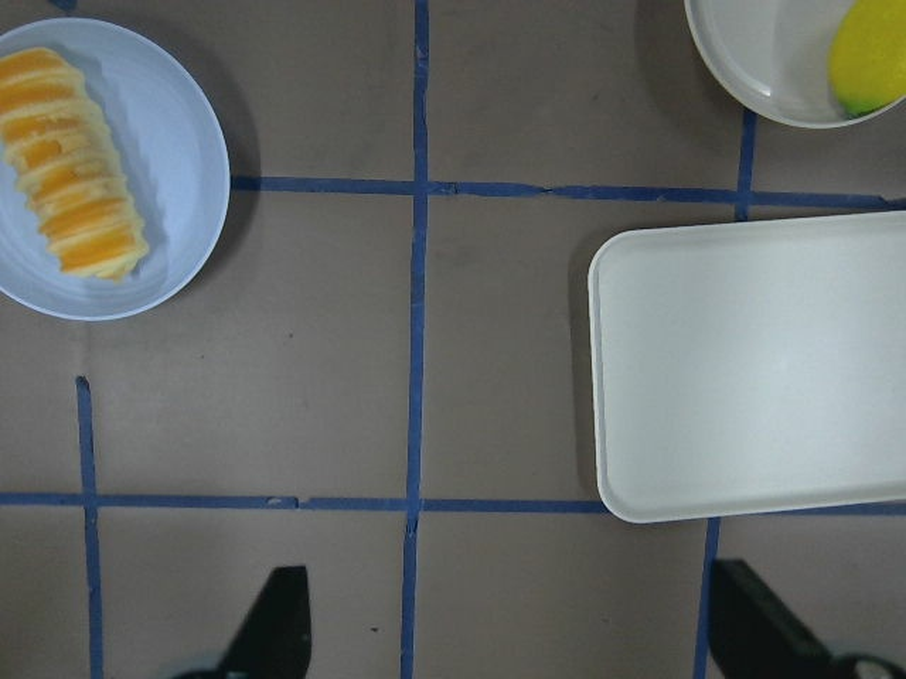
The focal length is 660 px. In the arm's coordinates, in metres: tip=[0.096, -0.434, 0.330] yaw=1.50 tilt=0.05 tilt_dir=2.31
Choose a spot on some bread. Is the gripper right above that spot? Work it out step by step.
Bread: pixel (54, 133)
Going straight down, the gripper lands at: (458, 383)
Gap right in the picture ≈ -0.256 m
Gap up in the picture ≈ 0.176 m
Picture right, in the arm's axes = (cos(yaw), sin(yaw)) = (cos(1.50), sin(1.50)) = (0.071, 0.997)
Picture up, in the arm's axes = (-sin(yaw), cos(yaw)) = (-0.997, 0.071)
Move = gap right · picture right + gap up · picture up = -0.256 · (0.071, 0.997) + 0.176 · (-0.997, 0.071) = (-0.194, -0.243) m
Target = tip + move = (0.096, -0.434) + (-0.194, -0.243) = (-0.098, -0.677) m
Length of the move = √((-0.194)² + (-0.243)²) = 0.311 m
Lined up (within 0.02 m)? 0.311 ≥ 0.02, so no
